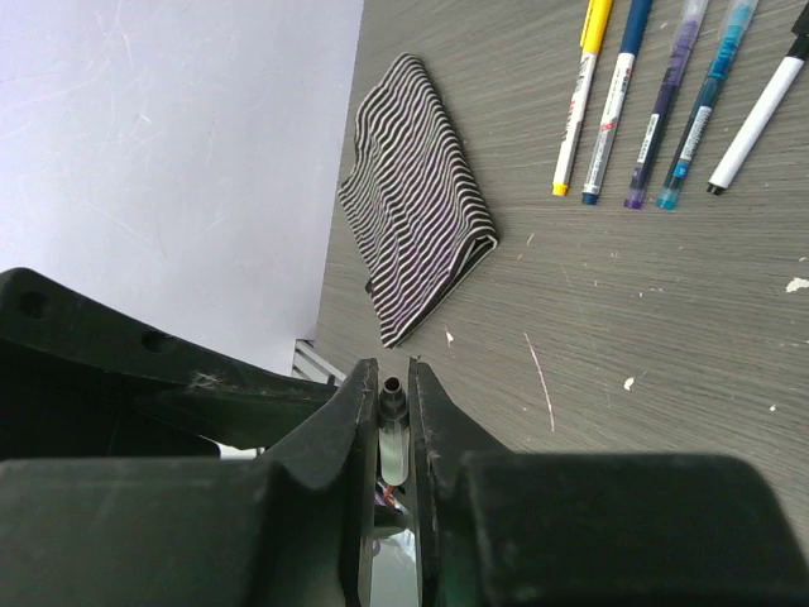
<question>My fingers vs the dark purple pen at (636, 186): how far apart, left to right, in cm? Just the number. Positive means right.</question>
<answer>+15.4</answer>
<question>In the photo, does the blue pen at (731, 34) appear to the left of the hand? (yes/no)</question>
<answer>No.</answer>
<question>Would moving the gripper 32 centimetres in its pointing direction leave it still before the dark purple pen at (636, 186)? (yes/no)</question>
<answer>No.</answer>
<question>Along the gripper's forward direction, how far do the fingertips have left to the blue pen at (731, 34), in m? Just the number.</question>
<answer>0.207</answer>
